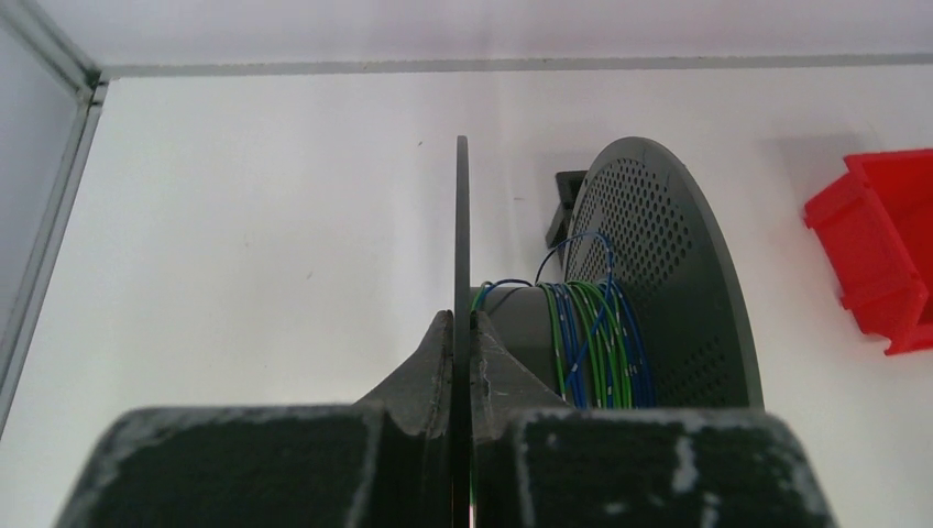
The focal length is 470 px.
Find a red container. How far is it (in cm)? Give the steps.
Pixel: (869, 213)
Edge pixels: (869, 154), (869, 332)
Apparent size = 332 − 154 = 178 px
Actual size ≈ 16.7 cm
Distance from the camera = focal length × actual size ÷ apparent size = 470 × 16.7 ÷ 178 = 44.1 cm
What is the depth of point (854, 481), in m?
0.399
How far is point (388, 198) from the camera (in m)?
0.489
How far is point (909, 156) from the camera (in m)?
0.438
